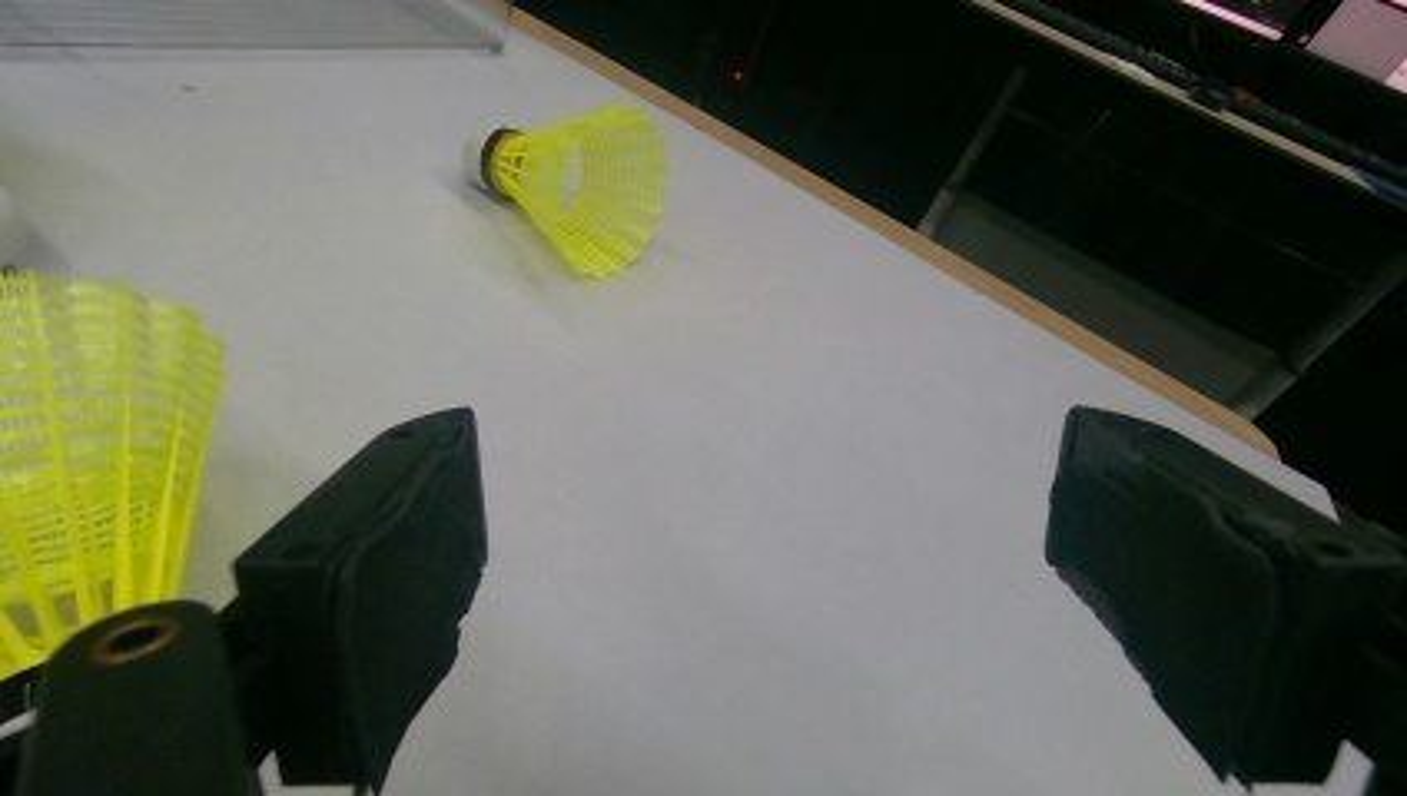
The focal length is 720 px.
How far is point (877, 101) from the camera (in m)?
1.57
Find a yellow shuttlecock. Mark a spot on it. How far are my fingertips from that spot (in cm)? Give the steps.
Where the fingertips would meet: pixel (759, 440), depth ≈ 11.2 cm
Yellow shuttlecock: pixel (582, 174), depth ≈ 30.1 cm
Forward = object depth - fingertip depth = 30.1 - 11.2 = 18.9 cm
Right of the fingertips ≈ -5.9 cm
Down from the fingertips ≈ -10.0 cm
Total distance = √(forward² + right² + down²) = √(18.9² + (-5.9)² + (-10.0)²) = 22.2 cm
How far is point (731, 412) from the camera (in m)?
0.25
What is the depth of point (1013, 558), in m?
0.24
